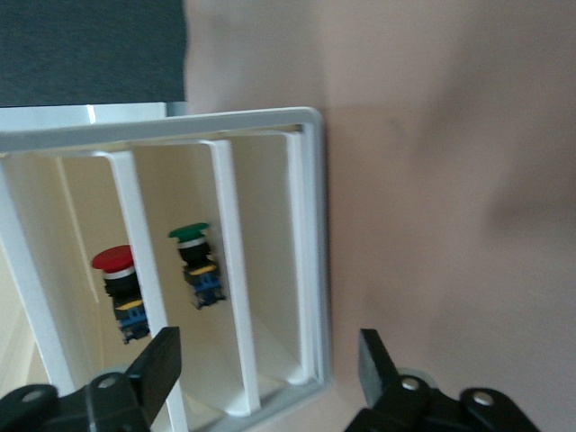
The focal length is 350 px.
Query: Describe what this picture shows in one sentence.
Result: A black two-fingered gripper is above a white divided container holding a red-topped and a green-topped push button, beside a pale surface.
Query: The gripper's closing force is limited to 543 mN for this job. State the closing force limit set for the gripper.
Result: 543 mN
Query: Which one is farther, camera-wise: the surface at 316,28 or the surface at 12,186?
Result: The surface at 316,28 is farther.
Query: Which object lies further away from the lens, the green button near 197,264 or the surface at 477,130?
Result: The more distant is the green button near 197,264.
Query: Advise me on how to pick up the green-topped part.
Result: Grip its body gently from the sides.
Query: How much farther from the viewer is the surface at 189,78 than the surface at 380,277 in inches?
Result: Close to 13.6 inches.
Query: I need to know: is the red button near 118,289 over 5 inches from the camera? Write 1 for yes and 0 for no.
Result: 1
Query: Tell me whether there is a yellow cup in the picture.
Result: No, there is no yellow cup in view.
